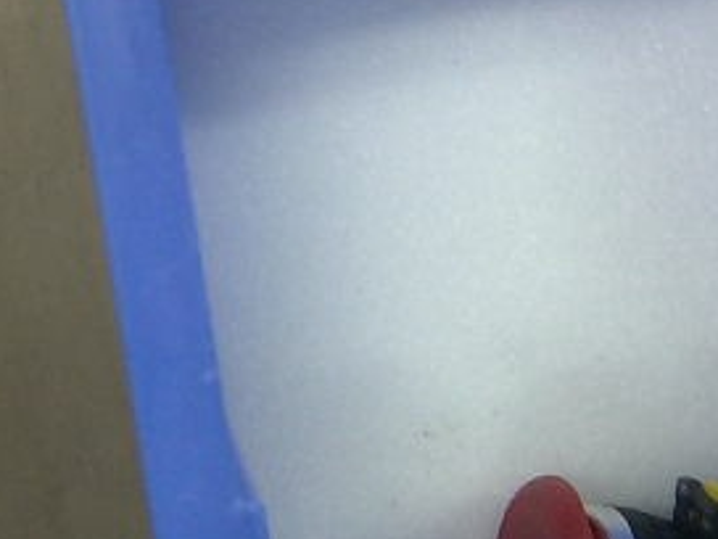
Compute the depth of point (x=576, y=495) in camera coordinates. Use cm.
25.8 cm
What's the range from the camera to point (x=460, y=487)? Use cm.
27.4 cm
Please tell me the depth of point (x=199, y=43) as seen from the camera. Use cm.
25.2 cm
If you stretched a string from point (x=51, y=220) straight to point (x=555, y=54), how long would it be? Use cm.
11.7 cm
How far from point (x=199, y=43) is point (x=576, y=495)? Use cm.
12.1 cm
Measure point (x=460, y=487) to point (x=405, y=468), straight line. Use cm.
1.3 cm
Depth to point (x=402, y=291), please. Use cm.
26.6 cm
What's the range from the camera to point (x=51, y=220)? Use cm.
27.3 cm
